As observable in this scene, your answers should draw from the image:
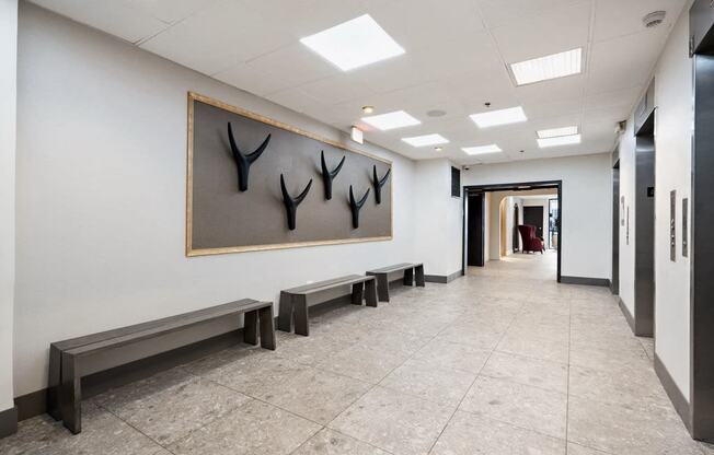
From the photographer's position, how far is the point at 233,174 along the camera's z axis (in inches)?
150

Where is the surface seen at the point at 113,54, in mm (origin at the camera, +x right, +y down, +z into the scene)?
(-1974, -1406, 2834)

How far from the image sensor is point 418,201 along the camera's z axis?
8.02 m

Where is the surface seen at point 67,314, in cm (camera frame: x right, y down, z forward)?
(-212, 64, 256)

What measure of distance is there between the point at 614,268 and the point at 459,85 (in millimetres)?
5104

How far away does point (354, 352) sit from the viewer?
11.7 ft

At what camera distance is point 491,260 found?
1242 centimetres

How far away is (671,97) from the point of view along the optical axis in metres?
2.67

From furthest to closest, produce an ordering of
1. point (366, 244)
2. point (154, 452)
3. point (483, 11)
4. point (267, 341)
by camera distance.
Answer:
1. point (366, 244)
2. point (267, 341)
3. point (483, 11)
4. point (154, 452)

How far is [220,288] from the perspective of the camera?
367 cm

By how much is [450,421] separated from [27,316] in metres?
2.93

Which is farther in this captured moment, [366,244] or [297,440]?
[366,244]

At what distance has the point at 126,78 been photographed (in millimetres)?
2920

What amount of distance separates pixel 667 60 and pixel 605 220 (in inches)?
211

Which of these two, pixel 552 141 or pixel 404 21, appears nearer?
pixel 404 21

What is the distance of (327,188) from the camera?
516 cm

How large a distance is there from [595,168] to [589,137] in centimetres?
182

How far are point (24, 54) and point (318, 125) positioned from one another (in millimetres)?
3213

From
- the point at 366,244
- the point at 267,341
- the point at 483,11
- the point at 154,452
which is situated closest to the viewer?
the point at 154,452

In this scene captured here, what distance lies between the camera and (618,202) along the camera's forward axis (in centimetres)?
625

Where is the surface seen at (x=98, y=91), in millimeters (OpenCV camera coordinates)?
(-2028, -1067, 2738)

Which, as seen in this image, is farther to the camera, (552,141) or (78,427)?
(552,141)

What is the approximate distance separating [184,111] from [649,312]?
5463mm
